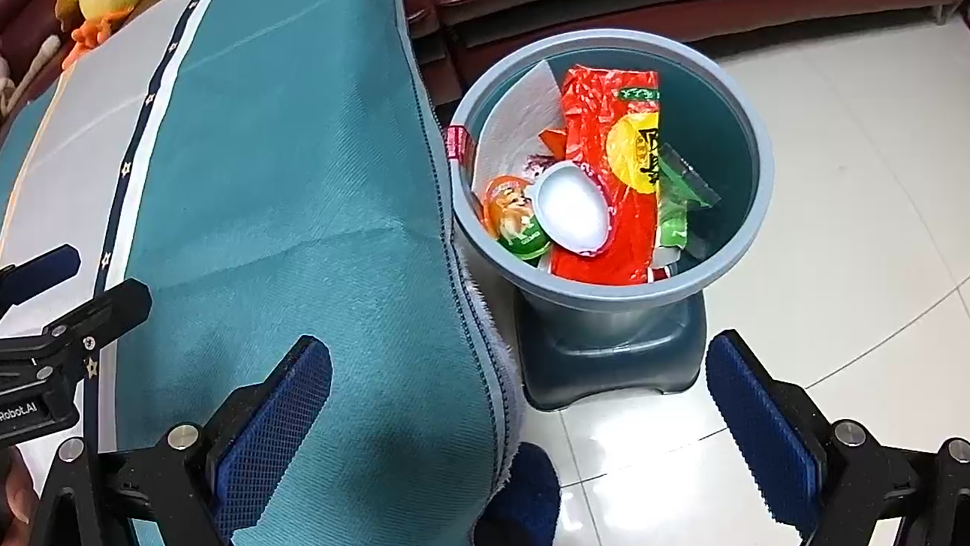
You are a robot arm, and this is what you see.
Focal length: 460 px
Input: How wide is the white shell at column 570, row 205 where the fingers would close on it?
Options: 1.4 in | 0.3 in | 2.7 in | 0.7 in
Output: 2.7 in
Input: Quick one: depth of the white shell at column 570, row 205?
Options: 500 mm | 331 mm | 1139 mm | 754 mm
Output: 331 mm
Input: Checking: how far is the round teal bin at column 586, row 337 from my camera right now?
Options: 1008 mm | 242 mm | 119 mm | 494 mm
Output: 494 mm
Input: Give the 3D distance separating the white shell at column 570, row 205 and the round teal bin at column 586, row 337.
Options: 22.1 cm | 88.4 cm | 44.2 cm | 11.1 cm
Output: 22.1 cm
